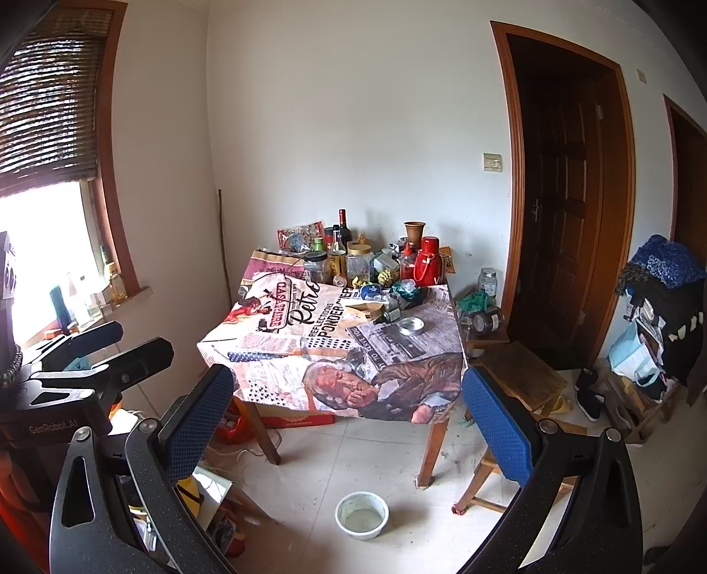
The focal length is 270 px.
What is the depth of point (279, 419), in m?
1.182
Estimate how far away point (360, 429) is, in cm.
120.5
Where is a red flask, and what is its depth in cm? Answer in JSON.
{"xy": [428, 264], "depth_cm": 88.5}
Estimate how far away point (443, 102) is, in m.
0.906
